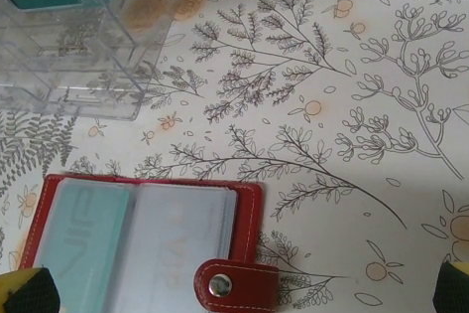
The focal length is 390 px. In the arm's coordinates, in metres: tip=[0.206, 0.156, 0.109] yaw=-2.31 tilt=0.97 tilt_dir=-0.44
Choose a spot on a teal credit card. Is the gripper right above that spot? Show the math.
Teal credit card: pixel (86, 245)
Spot straight below the gripper: (334, 304)
Error right in the picture ≈ -0.139 m
Error up in the picture ≈ 0.037 m
Picture right, in the arm's axes = (cos(yaw), sin(yaw)) = (cos(-2.31), sin(-2.31)) = (-0.674, -0.739)
Picture up, in the arm's axes = (-sin(yaw), cos(yaw)) = (0.739, -0.674)
Move = error right × picture right + error up × picture up = -0.139 × (-0.674, -0.739) + 0.037 × (0.739, -0.674) = (0.121, 0.078) m
Goal = tip + move = (0.206, 0.156) + (0.121, 0.078) = (0.327, 0.234) m
Length of the move = √(0.121² + 0.078²) = 0.144 m
Lined up (within 0.02 m)? 0.144 ≥ 0.02, so no
